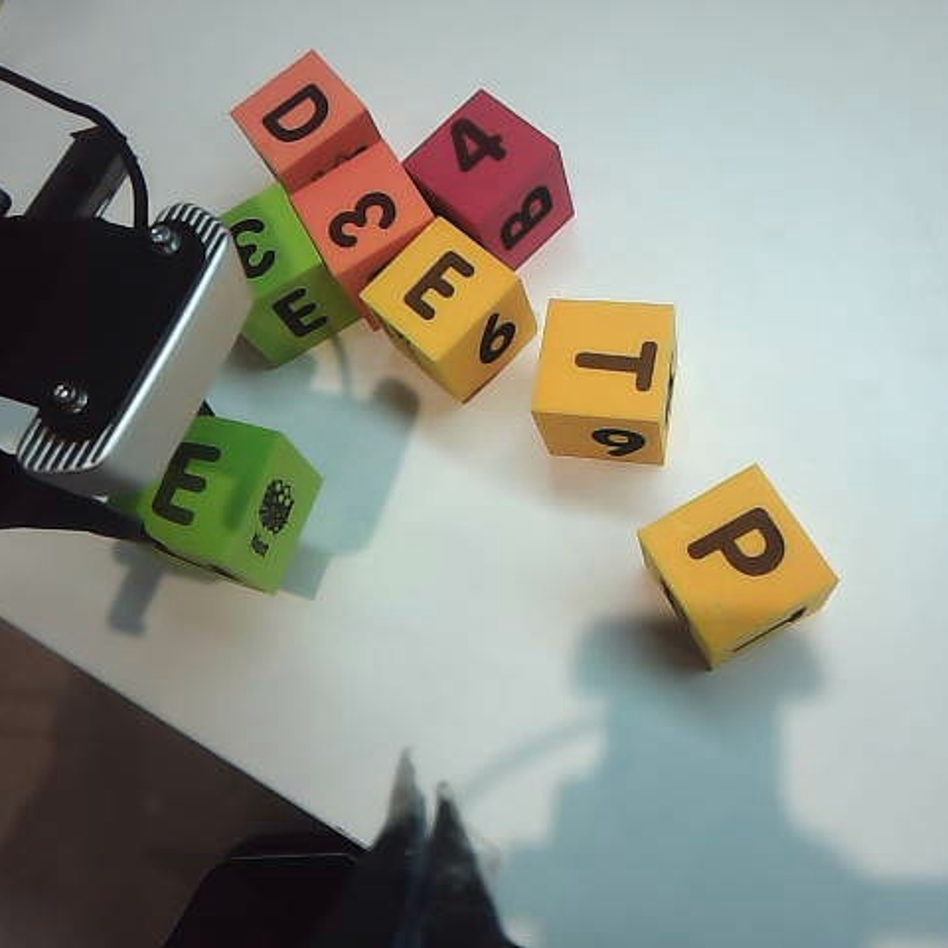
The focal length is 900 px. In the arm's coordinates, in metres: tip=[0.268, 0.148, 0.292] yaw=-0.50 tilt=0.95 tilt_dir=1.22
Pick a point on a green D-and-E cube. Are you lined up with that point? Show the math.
Green D-and-E cube: pixel (299, 307)
Where the gripper would land if lowered vertically: (630, 835)
Gap right in the picture ≈ -0.140 m
Gap up in the picture ≈ 0.217 m
Picture right, in the arm's axes = (cos(yaw), sin(yaw)) = (cos(-0.50), sin(-0.50)) = (0.878, -0.479)
Picture up, in the arm's axes = (-sin(yaw), cos(yaw)) = (0.479, 0.878)
Move = gap right × picture right + gap up × picture up = -0.140 × (0.878, -0.479) + 0.217 × (0.479, 0.878) = (-0.019, 0.258) m
New position = tip + move = (0.268, 0.148) + (-0.019, 0.258) = (0.249, 0.406) m
Distance to move = √((-0.019)² + 0.258²) = 0.259 m
Lined up (within 0.02 m)? 0.259 ≥ 0.02, so no
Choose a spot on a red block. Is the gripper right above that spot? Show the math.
Red block: pixel (488, 168)
Where the gripper would land if lowered vertically: (630, 835)
Gap right in the picture ≈ -0.049 m
Gap up in the picture ≈ 0.265 m
Picture right, in the arm's axes = (cos(yaw), sin(yaw)) = (cos(-0.50), sin(-0.50)) = (0.878, -0.479)
Picture up, in the arm's axes = (-sin(yaw), cos(yaw)) = (0.479, 0.878)
Move = gap right × picture right + gap up × picture up = -0.049 × (0.878, -0.479) + 0.265 × (0.479, 0.878) = (0.084, 0.256) m
New position = tip + move = (0.268, 0.148) + (0.084, 0.256) = (0.352, 0.404) m
Distance to move = √(0.084² + 0.256²) = 0.269 m
Lined up (within 0.02 m)? 0.269 ≥ 0.02, so no
